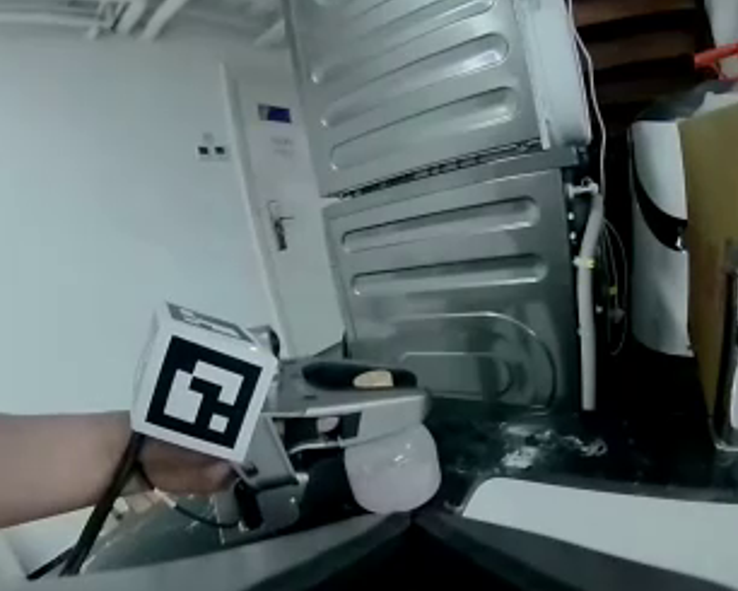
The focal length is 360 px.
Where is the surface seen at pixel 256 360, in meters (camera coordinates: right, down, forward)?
(-0.061, 0.035, 0.193)

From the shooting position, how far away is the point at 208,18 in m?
2.018

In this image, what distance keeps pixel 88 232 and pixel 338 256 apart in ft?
5.005

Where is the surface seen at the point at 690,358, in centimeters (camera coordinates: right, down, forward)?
(99.9, 17.9, 87.4)

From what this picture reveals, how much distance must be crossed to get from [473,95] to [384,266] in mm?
362

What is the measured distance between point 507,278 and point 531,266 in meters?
0.048

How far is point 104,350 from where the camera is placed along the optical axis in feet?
5.270

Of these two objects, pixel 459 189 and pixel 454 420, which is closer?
pixel 454 420

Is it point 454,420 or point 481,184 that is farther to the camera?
point 481,184

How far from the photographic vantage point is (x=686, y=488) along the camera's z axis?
191 mm

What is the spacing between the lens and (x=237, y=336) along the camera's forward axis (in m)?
0.214

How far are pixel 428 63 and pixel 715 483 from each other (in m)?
0.697

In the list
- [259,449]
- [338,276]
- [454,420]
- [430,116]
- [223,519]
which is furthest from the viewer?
[338,276]

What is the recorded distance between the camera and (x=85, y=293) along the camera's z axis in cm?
155.5

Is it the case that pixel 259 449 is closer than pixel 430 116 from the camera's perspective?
Yes

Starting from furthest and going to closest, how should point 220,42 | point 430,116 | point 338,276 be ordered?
point 220,42 > point 338,276 > point 430,116

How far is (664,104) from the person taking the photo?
2.784ft

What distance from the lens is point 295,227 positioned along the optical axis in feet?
8.551

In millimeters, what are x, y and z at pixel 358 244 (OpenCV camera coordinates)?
(-24, -107, 772)

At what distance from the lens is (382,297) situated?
2.526 feet

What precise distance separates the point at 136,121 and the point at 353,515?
7.403ft

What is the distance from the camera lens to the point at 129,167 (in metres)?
1.742

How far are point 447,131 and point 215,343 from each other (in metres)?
0.555
